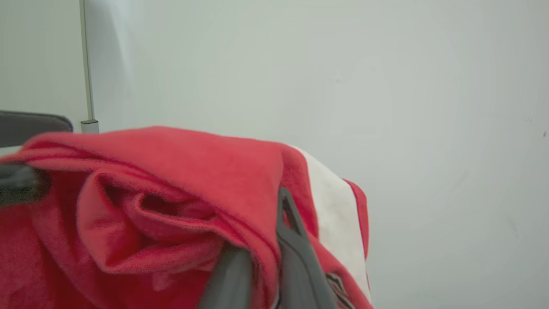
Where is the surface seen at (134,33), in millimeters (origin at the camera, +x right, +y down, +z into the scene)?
(-380, -326, 723)

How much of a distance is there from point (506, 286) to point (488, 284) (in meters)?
0.025

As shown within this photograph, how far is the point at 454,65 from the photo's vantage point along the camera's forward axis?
0.413 meters

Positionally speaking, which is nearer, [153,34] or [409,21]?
[409,21]

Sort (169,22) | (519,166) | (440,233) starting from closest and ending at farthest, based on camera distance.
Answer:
(519,166)
(440,233)
(169,22)

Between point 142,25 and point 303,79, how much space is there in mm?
481

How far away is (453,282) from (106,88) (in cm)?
98.2

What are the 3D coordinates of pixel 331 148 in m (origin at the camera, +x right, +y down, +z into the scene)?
(0.110, -0.012, 0.524)

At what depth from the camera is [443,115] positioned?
427mm

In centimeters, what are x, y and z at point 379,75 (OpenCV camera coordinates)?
(18.0, -13.6, 46.7)

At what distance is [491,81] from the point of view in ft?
1.285

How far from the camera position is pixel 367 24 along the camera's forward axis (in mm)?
466

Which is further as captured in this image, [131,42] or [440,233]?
[131,42]

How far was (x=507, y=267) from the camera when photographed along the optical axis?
0.407m

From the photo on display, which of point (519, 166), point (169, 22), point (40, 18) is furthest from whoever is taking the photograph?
point (169, 22)

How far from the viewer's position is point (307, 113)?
1.766 feet

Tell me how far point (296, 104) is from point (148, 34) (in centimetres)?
45.7

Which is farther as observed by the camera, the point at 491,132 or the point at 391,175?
the point at 391,175

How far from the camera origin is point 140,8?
699 millimetres

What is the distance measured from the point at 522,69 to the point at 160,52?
29.07 inches

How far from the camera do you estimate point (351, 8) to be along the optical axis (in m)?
0.476

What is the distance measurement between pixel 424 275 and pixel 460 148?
243 millimetres

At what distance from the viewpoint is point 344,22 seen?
1.589 feet
